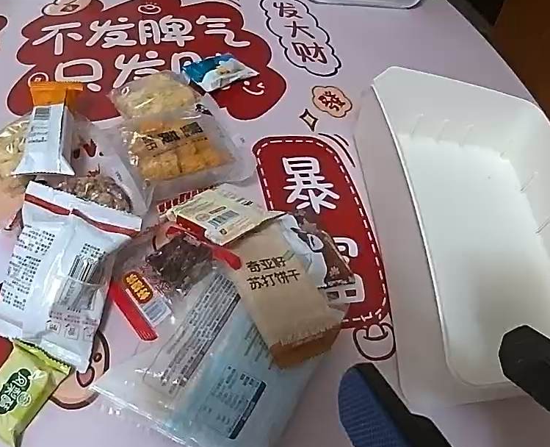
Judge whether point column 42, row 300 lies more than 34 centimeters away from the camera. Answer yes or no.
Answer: No
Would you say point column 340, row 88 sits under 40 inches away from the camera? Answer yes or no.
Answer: Yes
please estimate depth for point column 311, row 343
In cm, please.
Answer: Approximately 29.8 centimeters
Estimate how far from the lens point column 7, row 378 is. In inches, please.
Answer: Approximately 10.0 inches
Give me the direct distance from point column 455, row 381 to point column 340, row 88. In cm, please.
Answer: Approximately 37.6 centimeters
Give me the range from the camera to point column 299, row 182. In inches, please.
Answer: Approximately 16.8 inches
